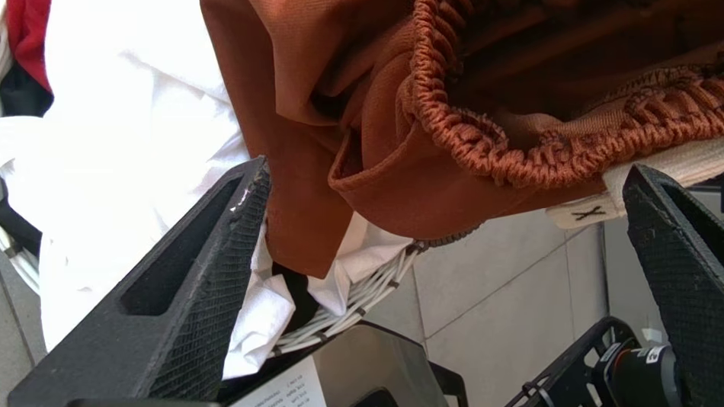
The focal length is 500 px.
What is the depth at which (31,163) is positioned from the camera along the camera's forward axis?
0.928ft

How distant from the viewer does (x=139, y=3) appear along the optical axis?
0.265 metres

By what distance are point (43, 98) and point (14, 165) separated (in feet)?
0.165

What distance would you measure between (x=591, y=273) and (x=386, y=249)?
1.265 metres

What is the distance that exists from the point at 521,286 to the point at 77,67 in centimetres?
117.0

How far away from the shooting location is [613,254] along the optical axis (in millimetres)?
1469

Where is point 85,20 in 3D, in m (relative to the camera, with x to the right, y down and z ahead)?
(-0.141, -0.094, 0.264)

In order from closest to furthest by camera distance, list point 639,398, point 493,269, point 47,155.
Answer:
point 47,155 < point 639,398 < point 493,269

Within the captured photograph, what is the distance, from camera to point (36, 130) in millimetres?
285

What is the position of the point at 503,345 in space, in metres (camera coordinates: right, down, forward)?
(0.355, 0.359, 1.225)

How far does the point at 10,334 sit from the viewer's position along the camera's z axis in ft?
1.917

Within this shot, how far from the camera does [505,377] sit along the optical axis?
1.248m

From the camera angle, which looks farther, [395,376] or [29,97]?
[395,376]

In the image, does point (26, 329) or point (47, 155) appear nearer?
point (47, 155)

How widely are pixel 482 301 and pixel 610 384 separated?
0.598 m

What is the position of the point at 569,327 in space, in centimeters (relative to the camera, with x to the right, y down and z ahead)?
(62.4, 37.4, 144.7)

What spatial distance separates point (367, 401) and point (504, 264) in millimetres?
698

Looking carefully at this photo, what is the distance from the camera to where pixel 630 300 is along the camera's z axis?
4.831 feet

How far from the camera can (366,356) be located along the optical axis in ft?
1.948

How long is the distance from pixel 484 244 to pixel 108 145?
963 mm

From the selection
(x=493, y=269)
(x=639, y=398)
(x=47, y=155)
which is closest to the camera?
(x=47, y=155)

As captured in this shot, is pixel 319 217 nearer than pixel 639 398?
Yes

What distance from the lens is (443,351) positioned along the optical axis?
3.534 feet
